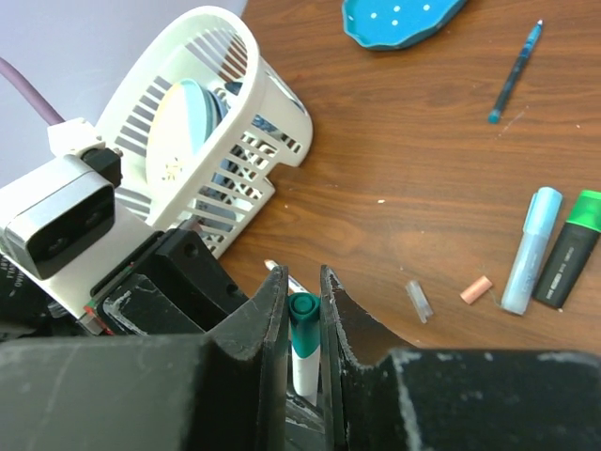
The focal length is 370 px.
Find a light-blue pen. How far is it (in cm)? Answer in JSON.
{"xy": [546, 202], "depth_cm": 32.9}
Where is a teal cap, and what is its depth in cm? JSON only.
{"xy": [303, 304], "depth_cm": 13.2}
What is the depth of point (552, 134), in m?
0.359
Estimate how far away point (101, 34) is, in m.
0.620
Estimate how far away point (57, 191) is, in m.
0.146
